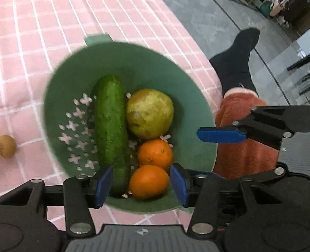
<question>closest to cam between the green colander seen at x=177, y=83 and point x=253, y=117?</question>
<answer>Point x=253, y=117.</answer>
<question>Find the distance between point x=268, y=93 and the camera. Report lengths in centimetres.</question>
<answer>About 155.8 centimetres.</answer>
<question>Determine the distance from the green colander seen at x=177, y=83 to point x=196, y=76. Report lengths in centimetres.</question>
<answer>About 14.7 centimetres.</answer>
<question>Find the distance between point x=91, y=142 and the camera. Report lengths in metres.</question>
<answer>About 0.249 metres.</answer>
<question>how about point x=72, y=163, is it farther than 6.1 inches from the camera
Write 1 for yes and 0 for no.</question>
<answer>1</answer>
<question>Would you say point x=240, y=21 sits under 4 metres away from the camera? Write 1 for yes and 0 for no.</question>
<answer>1</answer>
